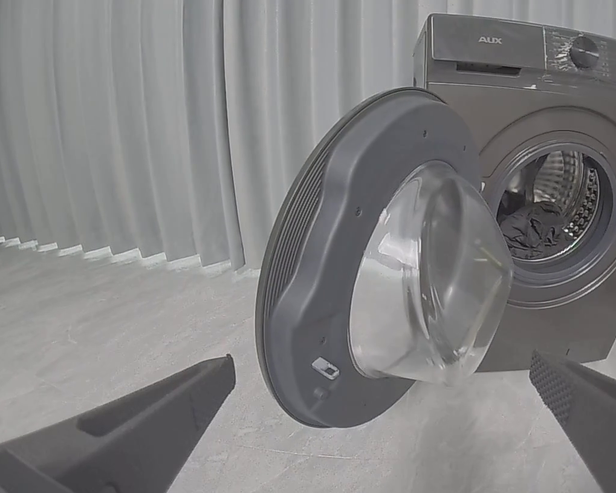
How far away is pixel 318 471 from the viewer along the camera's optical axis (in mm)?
601

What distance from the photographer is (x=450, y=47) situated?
427 millimetres

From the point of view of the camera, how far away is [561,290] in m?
0.583

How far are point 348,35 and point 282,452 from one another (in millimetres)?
1183

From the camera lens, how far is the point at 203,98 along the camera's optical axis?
3.553 ft

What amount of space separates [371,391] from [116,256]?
157.7 centimetres

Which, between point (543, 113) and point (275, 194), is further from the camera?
point (275, 194)

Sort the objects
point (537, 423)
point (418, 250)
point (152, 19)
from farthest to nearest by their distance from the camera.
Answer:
point (152, 19) → point (537, 423) → point (418, 250)

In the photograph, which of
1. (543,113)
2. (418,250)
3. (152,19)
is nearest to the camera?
(418,250)

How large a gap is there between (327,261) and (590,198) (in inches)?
28.11

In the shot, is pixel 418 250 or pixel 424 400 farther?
pixel 424 400

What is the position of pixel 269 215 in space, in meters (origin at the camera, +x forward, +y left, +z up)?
(1.274, 0.157, 0.121)

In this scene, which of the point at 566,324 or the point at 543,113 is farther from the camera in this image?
the point at 566,324

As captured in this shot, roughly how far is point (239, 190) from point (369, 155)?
1000 mm

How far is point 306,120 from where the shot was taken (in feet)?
3.533

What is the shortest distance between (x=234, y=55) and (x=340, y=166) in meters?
0.967

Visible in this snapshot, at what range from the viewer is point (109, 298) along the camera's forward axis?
4.072 feet

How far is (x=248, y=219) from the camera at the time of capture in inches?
49.29

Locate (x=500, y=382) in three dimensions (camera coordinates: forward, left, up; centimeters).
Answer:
(70.9, -49.0, -38.1)

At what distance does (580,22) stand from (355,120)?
117.2cm

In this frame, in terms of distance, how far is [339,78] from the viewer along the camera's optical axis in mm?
943

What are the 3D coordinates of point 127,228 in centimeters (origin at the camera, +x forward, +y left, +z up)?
(147.9, 88.8, 6.8)

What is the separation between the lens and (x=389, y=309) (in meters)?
0.296
